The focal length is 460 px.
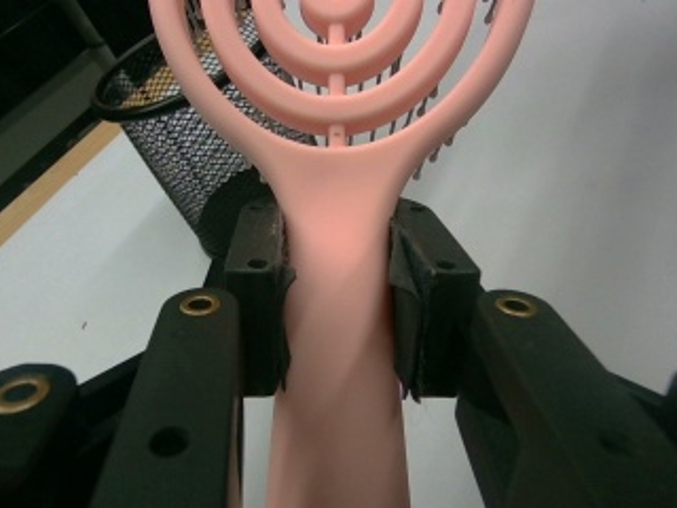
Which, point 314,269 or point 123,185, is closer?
point 314,269

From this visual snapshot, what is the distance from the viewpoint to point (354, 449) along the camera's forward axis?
0.277ft

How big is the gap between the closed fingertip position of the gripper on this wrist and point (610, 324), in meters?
0.12

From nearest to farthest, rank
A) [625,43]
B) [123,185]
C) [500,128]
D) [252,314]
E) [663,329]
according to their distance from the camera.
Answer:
[252,314] < [663,329] < [500,128] < [625,43] < [123,185]

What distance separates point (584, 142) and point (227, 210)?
178mm

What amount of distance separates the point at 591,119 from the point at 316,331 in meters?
0.23

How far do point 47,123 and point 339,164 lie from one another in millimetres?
1793

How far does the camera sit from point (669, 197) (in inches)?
7.88

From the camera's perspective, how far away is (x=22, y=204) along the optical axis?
1.321ft

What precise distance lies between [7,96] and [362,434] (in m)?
1.86

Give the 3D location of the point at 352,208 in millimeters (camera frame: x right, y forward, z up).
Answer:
(2, 84, 8)

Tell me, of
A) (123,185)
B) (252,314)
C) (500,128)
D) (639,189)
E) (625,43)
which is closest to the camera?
(252,314)

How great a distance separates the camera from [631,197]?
8.08 inches

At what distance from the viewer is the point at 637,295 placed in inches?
6.91

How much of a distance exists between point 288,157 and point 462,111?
0.03 m

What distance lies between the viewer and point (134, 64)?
0.21 meters

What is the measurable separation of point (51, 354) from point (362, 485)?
222mm

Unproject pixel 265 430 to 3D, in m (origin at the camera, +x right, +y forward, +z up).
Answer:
(-0.029, 0.178, -0.069)

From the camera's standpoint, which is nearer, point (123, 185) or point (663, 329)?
point (663, 329)

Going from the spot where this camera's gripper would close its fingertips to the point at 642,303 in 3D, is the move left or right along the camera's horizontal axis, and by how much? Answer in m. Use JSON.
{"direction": "right", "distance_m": 0.108}

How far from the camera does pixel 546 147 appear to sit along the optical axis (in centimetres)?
23.9

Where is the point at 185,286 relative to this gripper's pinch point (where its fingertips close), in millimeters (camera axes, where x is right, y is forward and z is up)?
(-84, 131, -16)

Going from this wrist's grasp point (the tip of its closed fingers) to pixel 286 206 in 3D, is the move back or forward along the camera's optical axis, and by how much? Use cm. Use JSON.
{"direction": "back", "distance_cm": 2.5}

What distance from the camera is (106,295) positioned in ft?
0.84

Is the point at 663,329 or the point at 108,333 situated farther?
the point at 108,333

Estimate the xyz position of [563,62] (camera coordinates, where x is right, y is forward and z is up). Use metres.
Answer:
(0.134, 0.283, 0.114)

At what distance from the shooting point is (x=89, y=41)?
1.51 metres
